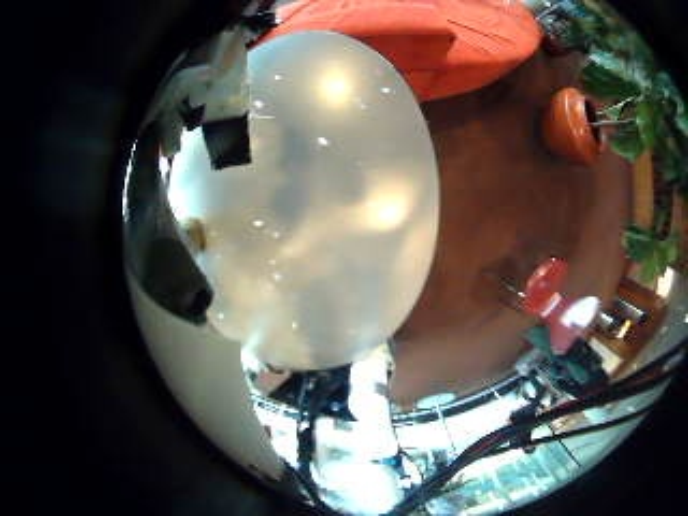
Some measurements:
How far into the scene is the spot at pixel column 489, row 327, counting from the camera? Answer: 1418 millimetres, roughly.
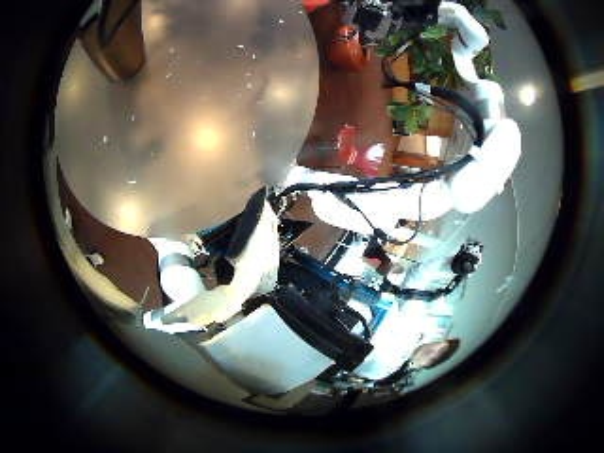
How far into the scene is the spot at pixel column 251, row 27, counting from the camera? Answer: 303 millimetres, roughly.
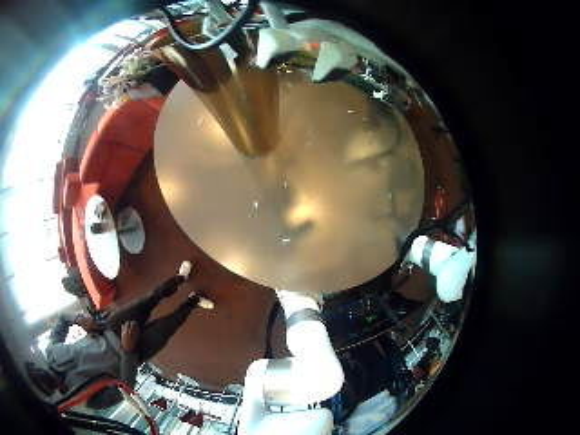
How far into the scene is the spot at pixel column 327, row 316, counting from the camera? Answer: 400 millimetres, roughly.
